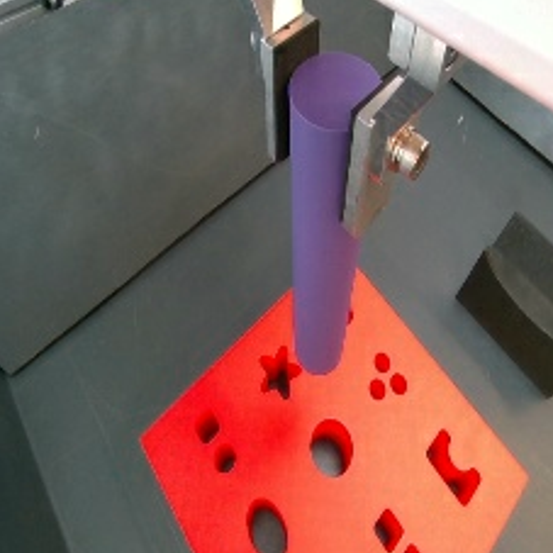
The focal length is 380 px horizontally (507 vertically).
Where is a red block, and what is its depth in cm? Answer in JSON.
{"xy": [239, 437], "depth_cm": 31.3}
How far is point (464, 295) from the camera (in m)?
0.421
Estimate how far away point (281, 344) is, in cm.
34.8
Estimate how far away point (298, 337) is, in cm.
23.4
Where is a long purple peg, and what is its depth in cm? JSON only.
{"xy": [320, 220], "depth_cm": 15.7}
